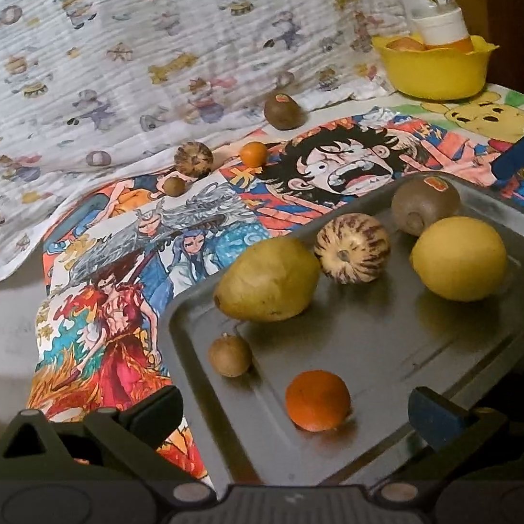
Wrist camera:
Operator: Versus the yellow round fruit at pixel (458, 257), is the striped melon-like fruit at pixel (352, 249) further right or further left in the image?
Robot: left
Operator: If the gripper fingers can only open to 6.5 cm, is the striped melon-like fruit at pixel (352, 249) too wide to fit between them?
Robot: no
Operator: Relative to the photo, should the yellow basket at pixel (442, 73) be pushed down or up so it arrives at the striped melon-like fruit at pixel (352, 249)?
Robot: down
